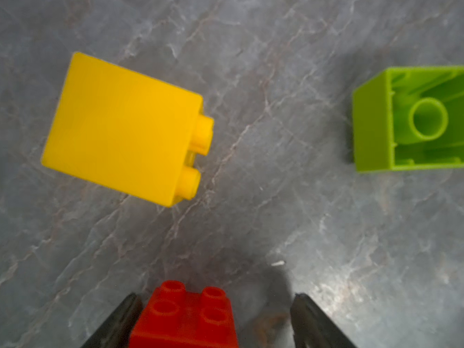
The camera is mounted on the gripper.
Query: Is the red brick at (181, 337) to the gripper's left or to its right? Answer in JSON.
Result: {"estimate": "left"}
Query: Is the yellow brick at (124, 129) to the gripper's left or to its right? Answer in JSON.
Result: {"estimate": "left"}
